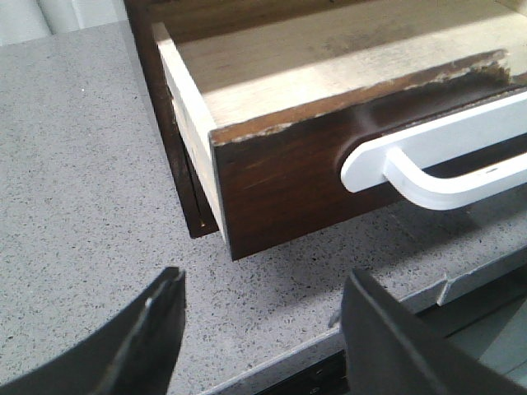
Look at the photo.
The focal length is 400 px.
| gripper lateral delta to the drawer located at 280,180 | 0.9cm right |
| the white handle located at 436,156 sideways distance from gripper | 8.6cm right |
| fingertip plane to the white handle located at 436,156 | 9.4cm |
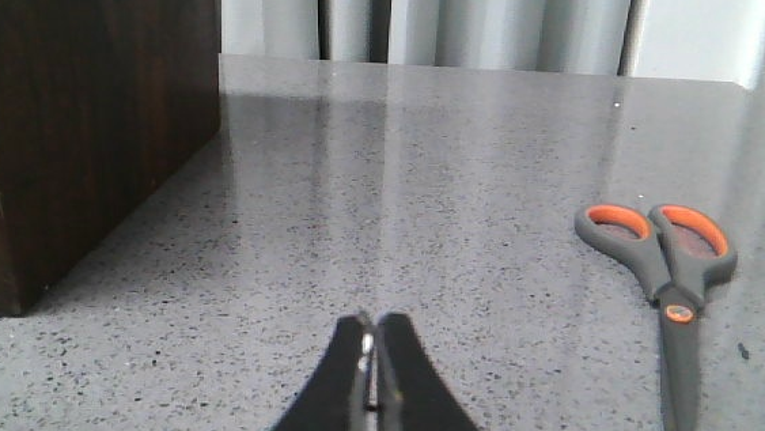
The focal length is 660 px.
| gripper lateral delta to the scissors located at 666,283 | 13.1cm right |
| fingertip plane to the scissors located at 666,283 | 16.5cm |
